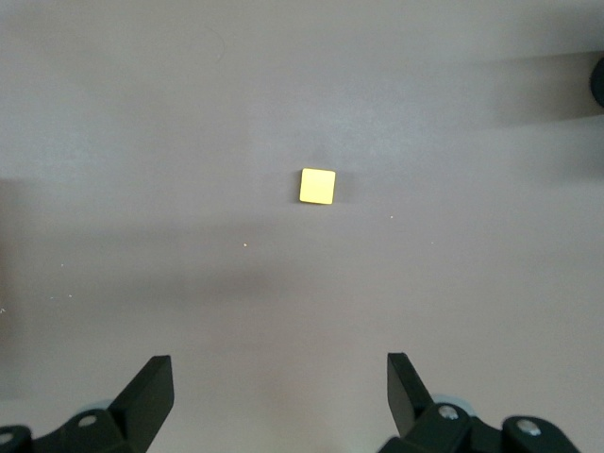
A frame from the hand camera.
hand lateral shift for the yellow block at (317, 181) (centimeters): 3 right
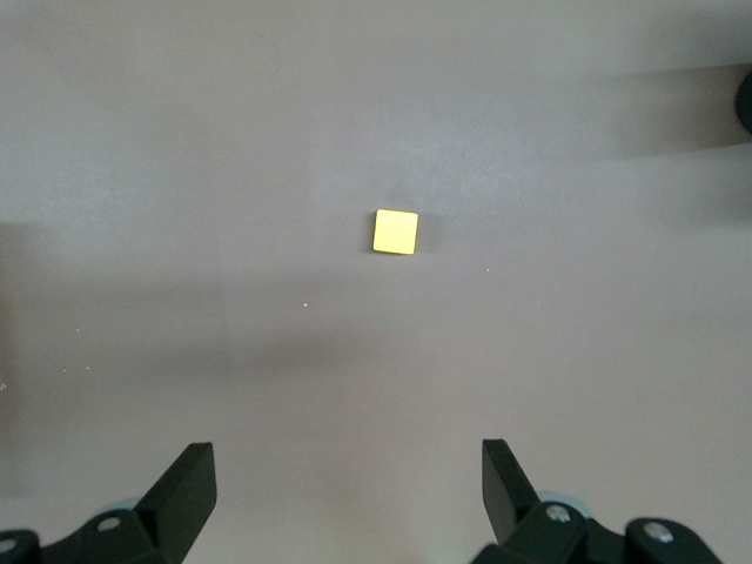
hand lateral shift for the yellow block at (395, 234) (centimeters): 3 right
